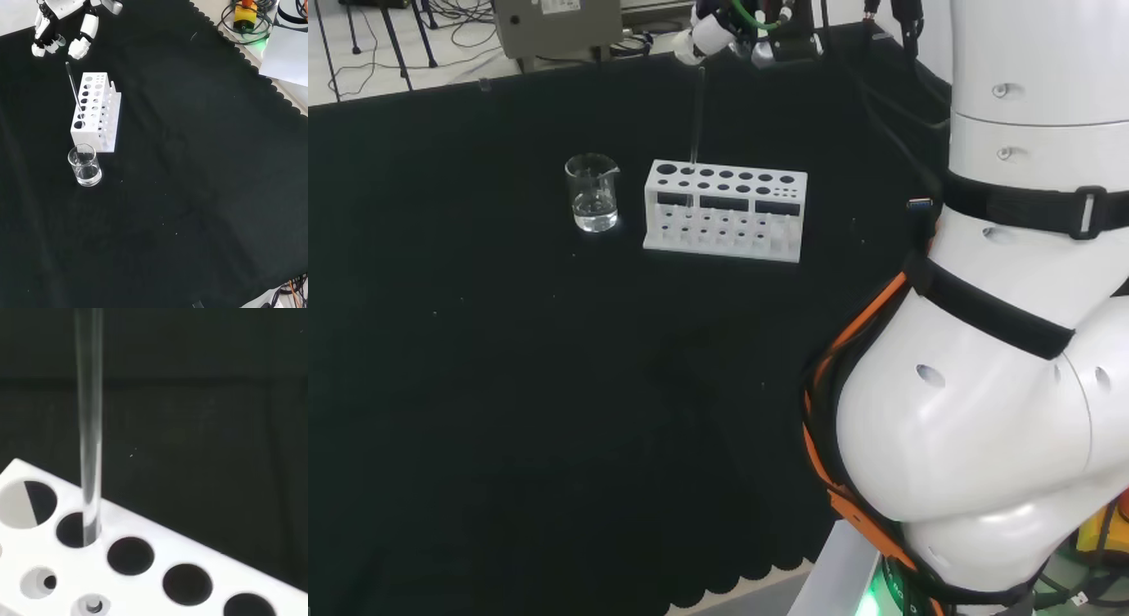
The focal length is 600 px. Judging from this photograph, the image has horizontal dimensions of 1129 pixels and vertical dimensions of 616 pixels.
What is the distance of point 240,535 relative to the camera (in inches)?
15.00

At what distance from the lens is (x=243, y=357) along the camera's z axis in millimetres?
483

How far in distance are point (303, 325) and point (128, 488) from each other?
21.3 cm

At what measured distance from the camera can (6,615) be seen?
1.110 feet

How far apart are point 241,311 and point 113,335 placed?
10.9 centimetres

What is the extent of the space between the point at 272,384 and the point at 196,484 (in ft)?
0.364

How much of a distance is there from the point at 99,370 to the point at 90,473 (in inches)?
2.06

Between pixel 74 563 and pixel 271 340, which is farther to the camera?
pixel 271 340

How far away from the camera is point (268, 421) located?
0.441 m

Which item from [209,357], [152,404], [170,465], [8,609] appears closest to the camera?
[8,609]

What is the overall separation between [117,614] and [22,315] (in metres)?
0.344

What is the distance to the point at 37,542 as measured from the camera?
27.4 centimetres

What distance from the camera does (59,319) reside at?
1.692 feet

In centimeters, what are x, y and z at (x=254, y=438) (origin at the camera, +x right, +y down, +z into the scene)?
(7.0, -1.6, 43.1)

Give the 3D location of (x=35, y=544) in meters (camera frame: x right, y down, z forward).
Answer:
(-0.054, 0.038, 0.273)

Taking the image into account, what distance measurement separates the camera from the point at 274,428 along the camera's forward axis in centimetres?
43.7

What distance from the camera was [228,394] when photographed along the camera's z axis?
0.459 m

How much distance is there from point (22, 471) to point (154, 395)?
18.0 centimetres

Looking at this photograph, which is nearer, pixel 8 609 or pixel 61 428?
pixel 8 609

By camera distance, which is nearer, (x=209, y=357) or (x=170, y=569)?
(x=170, y=569)

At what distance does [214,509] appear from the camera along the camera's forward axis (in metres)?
0.394

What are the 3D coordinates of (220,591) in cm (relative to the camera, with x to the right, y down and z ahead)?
(2.8, 5.5, 25.9)

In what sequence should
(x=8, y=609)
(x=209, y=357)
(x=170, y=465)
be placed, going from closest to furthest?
(x=8, y=609) < (x=170, y=465) < (x=209, y=357)
